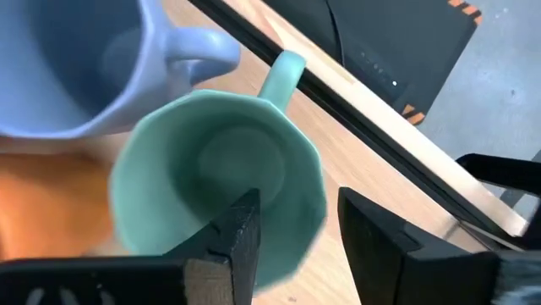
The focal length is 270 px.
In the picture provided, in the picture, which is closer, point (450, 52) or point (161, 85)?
point (161, 85)

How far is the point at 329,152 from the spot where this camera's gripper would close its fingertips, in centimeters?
10.5

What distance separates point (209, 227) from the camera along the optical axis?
0.232ft

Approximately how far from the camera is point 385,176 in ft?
0.686

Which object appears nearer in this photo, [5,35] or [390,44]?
[5,35]

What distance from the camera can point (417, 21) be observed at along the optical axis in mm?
1005

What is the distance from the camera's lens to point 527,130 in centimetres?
107.3

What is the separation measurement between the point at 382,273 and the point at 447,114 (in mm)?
1205

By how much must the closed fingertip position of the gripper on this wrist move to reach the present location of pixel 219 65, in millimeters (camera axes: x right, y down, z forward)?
(-40, -65, 38)

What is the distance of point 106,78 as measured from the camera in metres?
0.185

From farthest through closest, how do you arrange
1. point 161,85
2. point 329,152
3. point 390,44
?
point 390,44, point 329,152, point 161,85

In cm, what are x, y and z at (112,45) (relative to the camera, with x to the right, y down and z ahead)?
(-11.0, -7.2, 18.2)

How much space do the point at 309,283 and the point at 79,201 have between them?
0.171m

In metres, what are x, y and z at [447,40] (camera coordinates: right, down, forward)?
(0.647, -0.422, 1.016)

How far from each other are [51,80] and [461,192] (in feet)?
1.010

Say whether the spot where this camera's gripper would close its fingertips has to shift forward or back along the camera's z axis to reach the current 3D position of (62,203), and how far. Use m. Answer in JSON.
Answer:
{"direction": "forward", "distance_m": 0.039}

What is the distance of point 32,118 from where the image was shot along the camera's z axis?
12.5 cm

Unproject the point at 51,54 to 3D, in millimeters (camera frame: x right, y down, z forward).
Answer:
(-126, -55, 152)

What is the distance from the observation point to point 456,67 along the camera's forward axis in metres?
1.054

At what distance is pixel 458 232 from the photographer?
216 mm

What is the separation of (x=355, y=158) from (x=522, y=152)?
127.3 centimetres

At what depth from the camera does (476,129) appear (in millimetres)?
1073

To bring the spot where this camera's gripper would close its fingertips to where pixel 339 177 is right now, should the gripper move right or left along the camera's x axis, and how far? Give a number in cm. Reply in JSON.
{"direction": "right", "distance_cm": 3.9}

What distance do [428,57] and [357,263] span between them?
1.150 meters

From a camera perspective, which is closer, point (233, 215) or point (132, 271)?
point (132, 271)

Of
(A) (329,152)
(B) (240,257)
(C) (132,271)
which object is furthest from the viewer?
(A) (329,152)

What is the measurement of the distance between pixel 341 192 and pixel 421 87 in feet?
3.594
